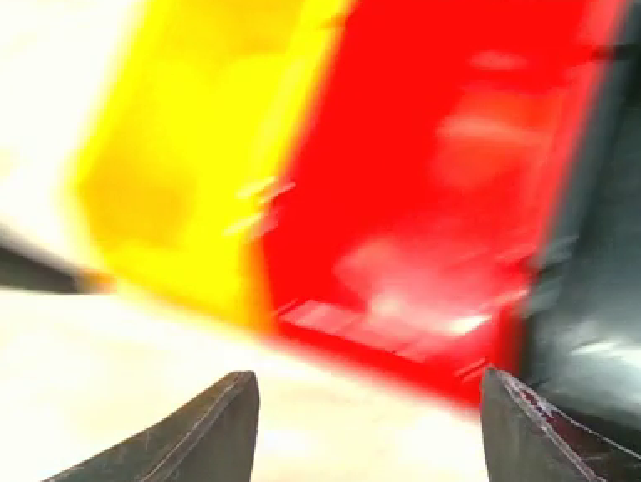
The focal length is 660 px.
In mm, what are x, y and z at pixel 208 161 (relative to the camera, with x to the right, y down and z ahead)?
(-67, -47, 413)

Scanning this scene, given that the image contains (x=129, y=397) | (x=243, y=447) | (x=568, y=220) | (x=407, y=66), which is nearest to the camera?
(x=243, y=447)

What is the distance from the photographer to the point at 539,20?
29.4 cm

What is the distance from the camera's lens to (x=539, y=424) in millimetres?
101

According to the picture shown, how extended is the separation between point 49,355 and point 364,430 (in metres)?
0.22

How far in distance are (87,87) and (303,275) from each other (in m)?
0.27

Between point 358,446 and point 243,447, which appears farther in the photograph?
point 358,446

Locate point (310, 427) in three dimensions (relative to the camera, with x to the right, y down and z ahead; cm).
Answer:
(-0.5, 9.7, 33.8)

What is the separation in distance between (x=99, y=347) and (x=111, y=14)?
25.0 cm

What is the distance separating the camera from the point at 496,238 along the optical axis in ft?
1.07

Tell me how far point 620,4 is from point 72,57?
39.4 cm

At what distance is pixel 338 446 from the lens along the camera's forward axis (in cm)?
32.8

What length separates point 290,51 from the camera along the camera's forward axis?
0.41 metres

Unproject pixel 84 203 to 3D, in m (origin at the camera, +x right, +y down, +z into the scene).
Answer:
(-0.120, -0.018, 0.349)

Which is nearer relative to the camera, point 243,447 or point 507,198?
point 243,447

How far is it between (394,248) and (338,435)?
0.333 ft

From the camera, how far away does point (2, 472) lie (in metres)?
0.42

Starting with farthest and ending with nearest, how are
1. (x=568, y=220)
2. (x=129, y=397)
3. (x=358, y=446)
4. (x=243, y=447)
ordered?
(x=129, y=397) > (x=358, y=446) > (x=568, y=220) > (x=243, y=447)

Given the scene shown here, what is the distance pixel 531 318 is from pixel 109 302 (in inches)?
11.08

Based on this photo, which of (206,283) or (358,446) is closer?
(358,446)

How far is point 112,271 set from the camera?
0.37 m

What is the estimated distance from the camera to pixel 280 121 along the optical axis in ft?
1.01

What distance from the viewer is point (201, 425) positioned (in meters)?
0.10
